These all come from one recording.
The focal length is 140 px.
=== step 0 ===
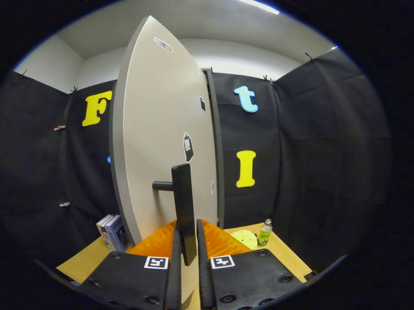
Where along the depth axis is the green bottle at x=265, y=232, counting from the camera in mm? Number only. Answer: 597
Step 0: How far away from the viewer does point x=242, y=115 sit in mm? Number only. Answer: 1099
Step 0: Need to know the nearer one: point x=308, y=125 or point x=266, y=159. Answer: point x=308, y=125
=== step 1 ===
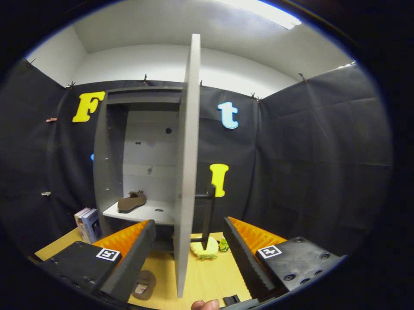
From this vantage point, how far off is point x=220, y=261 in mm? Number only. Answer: 517
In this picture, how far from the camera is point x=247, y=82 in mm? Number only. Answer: 1378
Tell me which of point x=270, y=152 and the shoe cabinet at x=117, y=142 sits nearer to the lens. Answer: shoe cabinet at x=117, y=142
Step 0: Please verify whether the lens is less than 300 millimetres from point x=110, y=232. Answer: no
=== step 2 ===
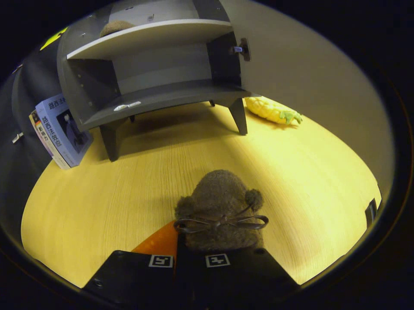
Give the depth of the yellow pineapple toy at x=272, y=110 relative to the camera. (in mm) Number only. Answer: 348
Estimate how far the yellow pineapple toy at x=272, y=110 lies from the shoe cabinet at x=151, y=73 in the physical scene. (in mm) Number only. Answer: 420
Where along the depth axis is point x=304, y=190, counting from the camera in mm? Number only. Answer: 196
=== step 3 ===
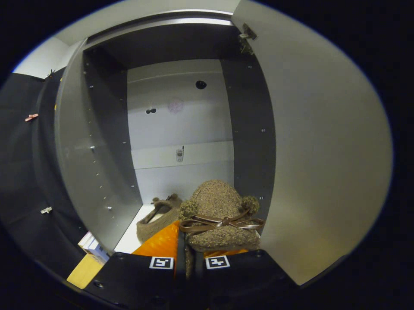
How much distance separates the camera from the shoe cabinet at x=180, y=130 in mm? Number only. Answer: 434
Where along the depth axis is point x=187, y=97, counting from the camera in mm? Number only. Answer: 411
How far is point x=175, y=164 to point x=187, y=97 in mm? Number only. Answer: 254
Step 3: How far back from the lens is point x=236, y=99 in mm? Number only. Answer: 360
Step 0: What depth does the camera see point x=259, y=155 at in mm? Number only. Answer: 1154
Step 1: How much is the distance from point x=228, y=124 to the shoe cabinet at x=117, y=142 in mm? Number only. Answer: 923
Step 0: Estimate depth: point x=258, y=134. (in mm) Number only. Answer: 1142
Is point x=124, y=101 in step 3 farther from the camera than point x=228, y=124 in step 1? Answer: no
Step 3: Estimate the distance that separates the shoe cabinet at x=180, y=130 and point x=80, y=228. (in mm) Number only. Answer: 787
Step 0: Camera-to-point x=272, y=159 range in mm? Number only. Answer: 1178
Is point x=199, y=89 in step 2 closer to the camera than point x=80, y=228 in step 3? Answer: yes
